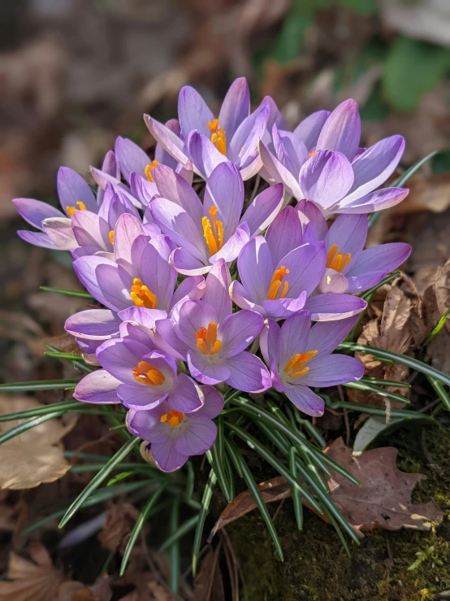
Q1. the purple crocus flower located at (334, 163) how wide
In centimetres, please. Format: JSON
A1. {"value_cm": 6}

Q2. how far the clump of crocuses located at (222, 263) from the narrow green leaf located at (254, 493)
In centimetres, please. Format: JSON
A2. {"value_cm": 10}

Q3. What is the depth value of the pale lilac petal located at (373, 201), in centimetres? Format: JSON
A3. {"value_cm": 33}

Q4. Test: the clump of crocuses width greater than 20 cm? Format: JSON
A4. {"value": false}

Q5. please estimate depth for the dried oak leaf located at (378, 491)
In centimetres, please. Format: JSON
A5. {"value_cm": 35}

